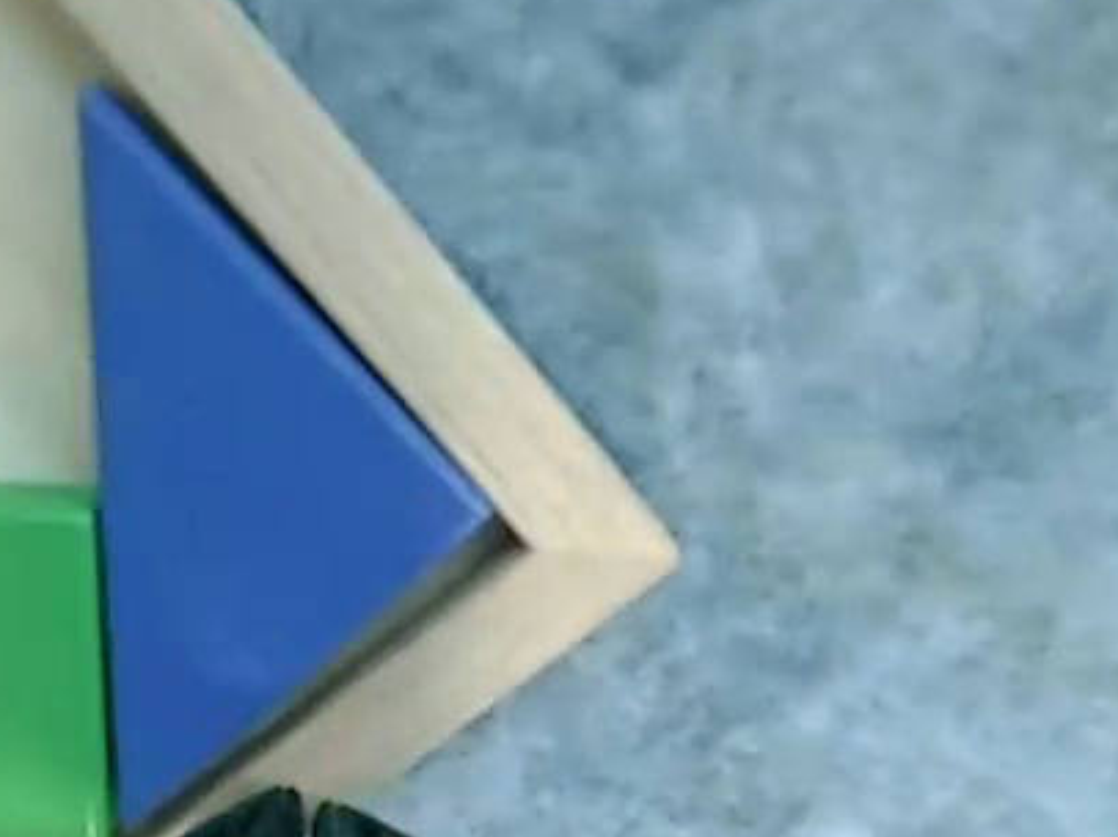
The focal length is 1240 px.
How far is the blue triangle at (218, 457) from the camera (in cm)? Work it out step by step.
True span ≈ 2.9 cm
Endpoints: (100, 463), (435, 447)
Span in pixels = √((435 - 100)² + (463 - 447)²) = 335 px
Distance = focal length × true span / span in pixels = 1240 × 2.9 / 335 = 10.7 cm
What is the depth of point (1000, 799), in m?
0.127
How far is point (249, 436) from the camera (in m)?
0.107
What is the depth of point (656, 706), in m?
0.125
